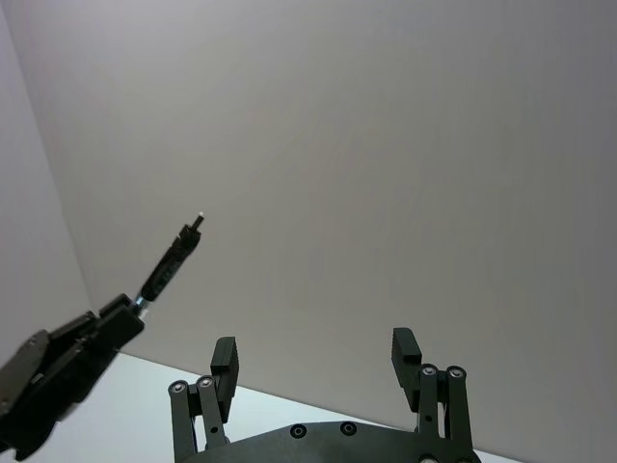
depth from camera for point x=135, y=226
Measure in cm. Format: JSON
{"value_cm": 70.9}
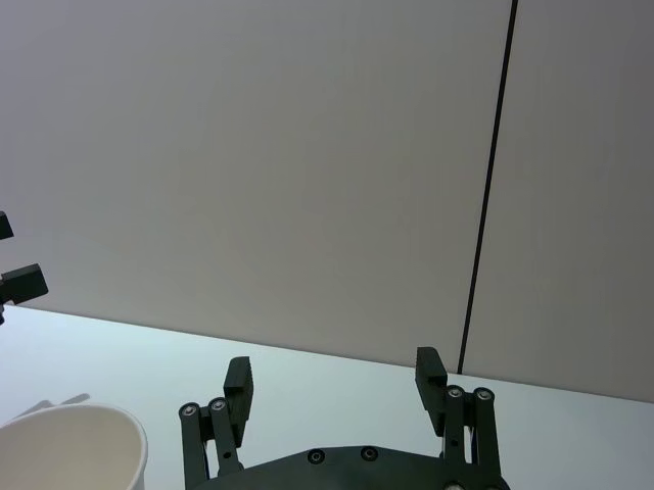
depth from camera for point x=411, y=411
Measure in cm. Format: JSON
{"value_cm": 39.1}
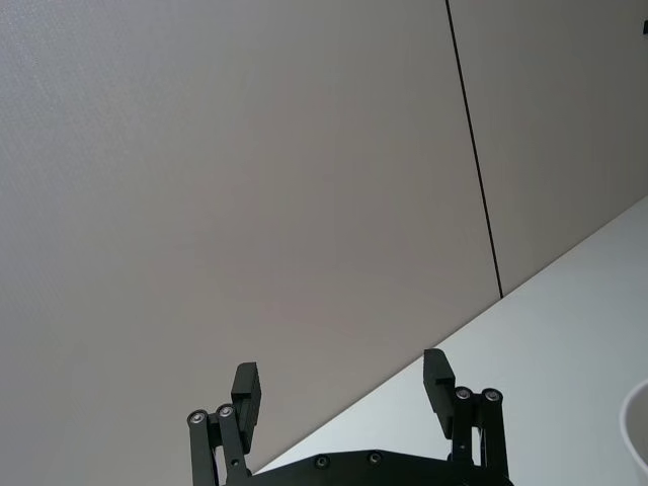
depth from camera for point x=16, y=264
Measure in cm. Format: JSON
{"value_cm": 26.2}
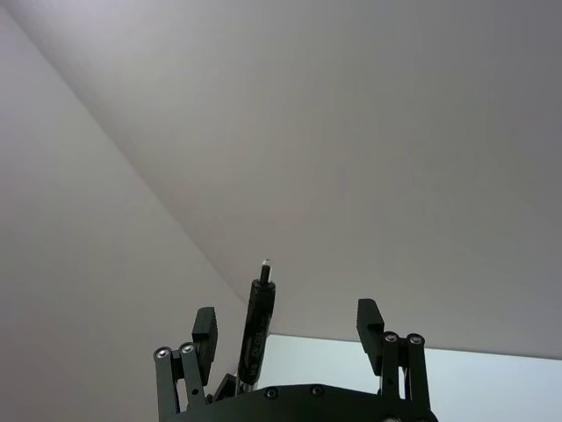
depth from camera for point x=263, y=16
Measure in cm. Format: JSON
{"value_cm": 35.0}
